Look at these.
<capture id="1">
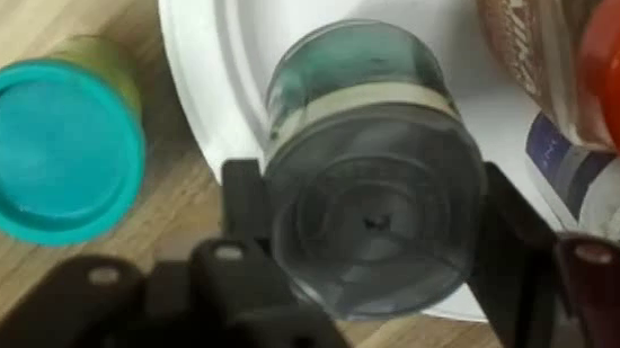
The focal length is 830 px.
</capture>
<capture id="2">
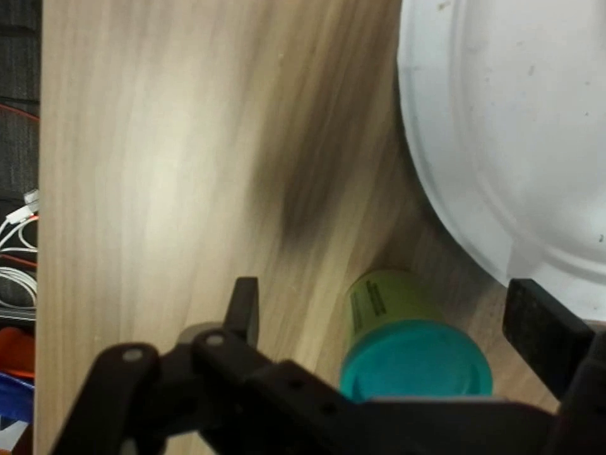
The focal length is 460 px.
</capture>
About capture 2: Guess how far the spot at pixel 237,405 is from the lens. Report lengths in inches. 3.8 in.
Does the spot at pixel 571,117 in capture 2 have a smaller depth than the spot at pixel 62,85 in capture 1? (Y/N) Y.
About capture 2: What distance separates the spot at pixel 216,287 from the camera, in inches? 7.9 in.
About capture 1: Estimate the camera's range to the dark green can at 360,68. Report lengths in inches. 6.8 in.
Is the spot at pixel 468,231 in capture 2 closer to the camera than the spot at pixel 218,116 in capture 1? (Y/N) Y.
